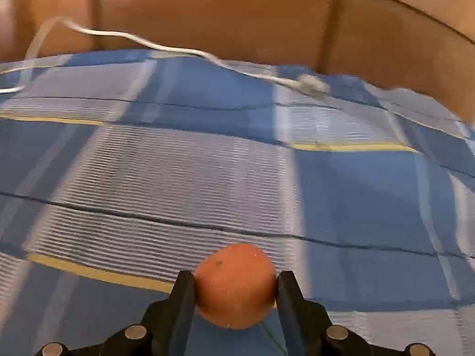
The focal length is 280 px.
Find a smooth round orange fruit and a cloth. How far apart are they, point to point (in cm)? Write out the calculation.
Smooth round orange fruit: pixel (235, 281), depth ≈ 11.6 cm
Cloth: pixel (99, 181), depth ≈ 20.4 cm
Difference in the image plane ≈ 11.7 cm
Depth difference = 20.4 - 11.6 = 8.8 cm
Straight-line distance = √(difference in the image plane² + depth difference²) = √(11.7² + 8.8²) = 14.6 cm
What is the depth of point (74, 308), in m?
0.132
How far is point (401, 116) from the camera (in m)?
0.358
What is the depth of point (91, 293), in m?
0.141
